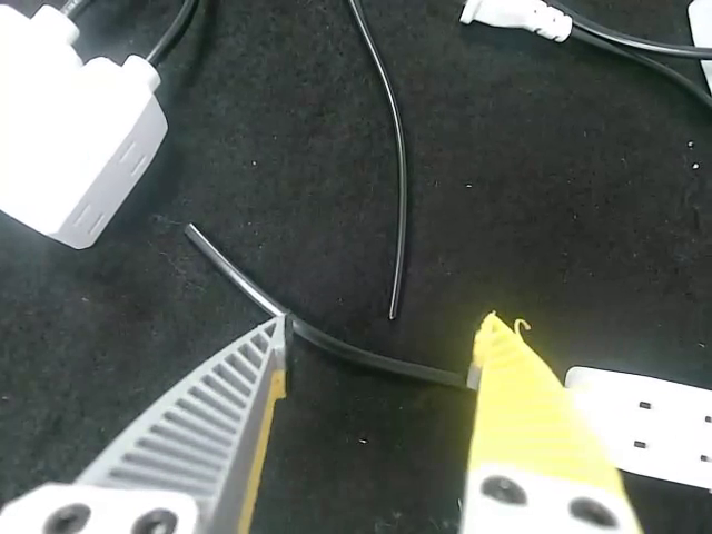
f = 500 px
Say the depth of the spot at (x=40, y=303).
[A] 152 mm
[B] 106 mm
A

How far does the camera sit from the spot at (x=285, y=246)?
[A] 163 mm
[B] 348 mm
A

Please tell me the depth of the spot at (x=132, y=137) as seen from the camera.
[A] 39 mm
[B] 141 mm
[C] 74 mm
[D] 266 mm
B

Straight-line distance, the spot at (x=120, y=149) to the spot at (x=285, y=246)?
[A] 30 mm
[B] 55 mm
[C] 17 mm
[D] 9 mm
B

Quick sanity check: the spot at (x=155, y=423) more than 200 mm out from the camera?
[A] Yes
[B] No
B

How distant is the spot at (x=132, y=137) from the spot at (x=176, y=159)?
23 mm

